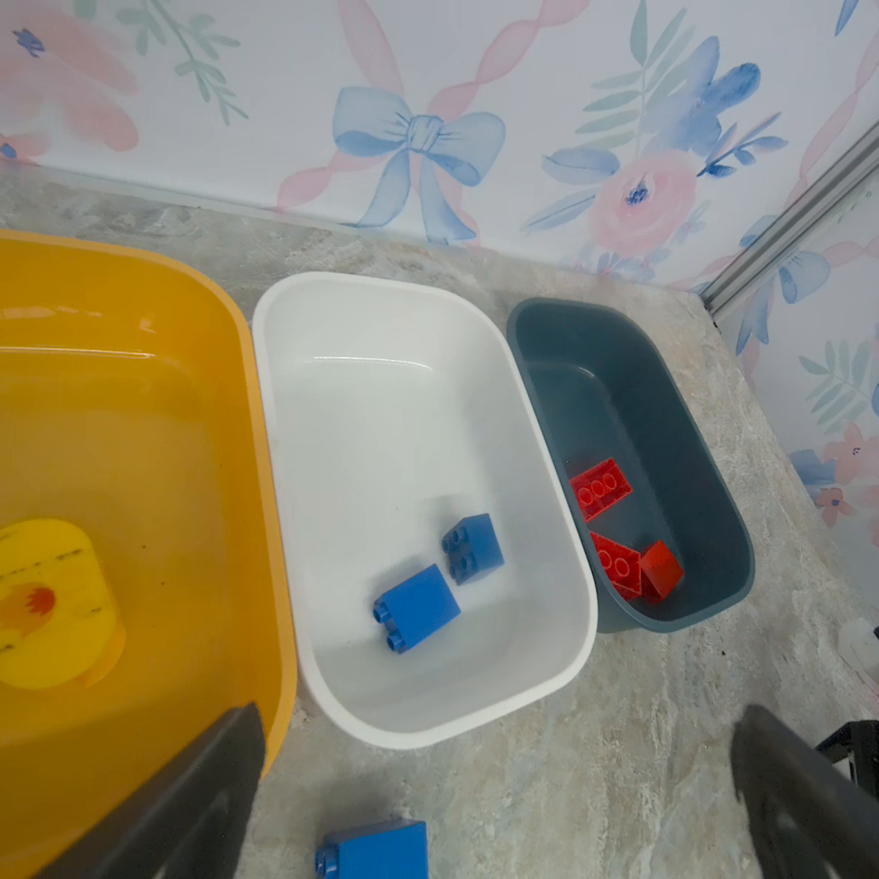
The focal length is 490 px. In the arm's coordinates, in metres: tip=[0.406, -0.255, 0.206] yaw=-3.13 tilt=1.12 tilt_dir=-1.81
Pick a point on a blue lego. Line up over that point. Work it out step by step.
Blue lego: pixel (383, 850)
Spot straight below the gripper: (308, 782)
Offset right in the picture ≈ 0.030 m
Offset up in the picture ≈ -0.023 m
Picture right, in the arm's axes = (cos(yaw), sin(yaw)) = (cos(-3.13), sin(-3.13)) = (-1.000, -0.012)
Picture up, in the arm's axes = (-sin(yaw), cos(yaw)) = (0.012, -1.000)
Move = offset right × picture right + offset up × picture up = 0.030 × (-1.000, -0.012) + (-0.023) × (0.012, -1.000) = (-0.030, 0.023) m
Target = tip + move = (0.406, -0.255) + (-0.030, 0.023) = (0.376, -0.232) m
Length of the move = √((-0.030)² + 0.023²) = 0.038 m
Lined up to begin with (within 0.02 m)? 0.038 ≥ 0.02, so no
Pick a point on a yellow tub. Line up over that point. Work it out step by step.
Yellow tub: pixel (31, 373)
Spot straight below the gripper: (308, 782)
Offset right in the picture ≈ -0.171 m
Offset up in the picture ≈ 0.164 m
Picture right, in the arm's axes = (cos(yaw), sin(yaw)) = (cos(-3.13), sin(-3.13)) = (-1.000, -0.012)
Picture up, in the arm's axes = (-sin(yaw), cos(yaw)) = (0.012, -1.000)
Move = offset right × picture right + offset up × picture up = -0.171 × (-1.000, -0.012) + 0.164 × (0.012, -1.000) = (0.173, -0.162) m
Target = tip + move = (0.406, -0.255) + (0.173, -0.162) = (0.579, -0.417) m
Length of the move = √(0.173² + (-0.162)²) = 0.237 m
Lined up to begin with (within 0.02 m)? 0.237 ≥ 0.02, so no
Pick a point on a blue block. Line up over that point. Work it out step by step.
Blue block: pixel (417, 606)
Spot straight below the gripper: (308, 782)
Offset right in the picture ≈ 0.040 m
Offset up in the picture ≈ 0.079 m
Picture right, in the arm's axes = (cos(yaw), sin(yaw)) = (cos(-3.13), sin(-3.13)) = (-1.000, -0.012)
Picture up, in the arm's axes = (-sin(yaw), cos(yaw)) = (0.012, -1.000)
Move = offset right × picture right + offset up × picture up = 0.040 × (-1.000, -0.012) + 0.079 × (0.012, -1.000) = (-0.039, -0.079) m
Target = tip + move = (0.406, -0.255) + (-0.039, -0.079) = (0.367, -0.334) m
Length of the move = √((-0.039)² + (-0.079)²) = 0.088 m
Lined up to begin with (within 0.02 m)? 0.088 ≥ 0.02, so no
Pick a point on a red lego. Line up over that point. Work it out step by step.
Red lego: pixel (598, 489)
Spot straight below the gripper: (308, 782)
Offset right in the picture ≈ 0.180 m
Offset up in the picture ≈ 0.183 m
Picture right, in the arm's axes = (cos(yaw), sin(yaw)) = (cos(-3.13), sin(-3.13)) = (-1.000, -0.012)
Picture up, in the arm's axes = (-sin(yaw), cos(yaw)) = (0.012, -1.000)
Move = offset right × picture right + offset up × picture up = 0.180 × (-1.000, -0.012) + 0.183 × (0.012, -1.000) = (-0.178, -0.185) m
Target = tip + move = (0.406, -0.255) + (-0.178, -0.185) = (0.228, -0.440) m
Length of the move = √((-0.178)² + (-0.185)²) = 0.257 m
Lined up to begin with (within 0.02 m)? 0.257 ≥ 0.02, so no
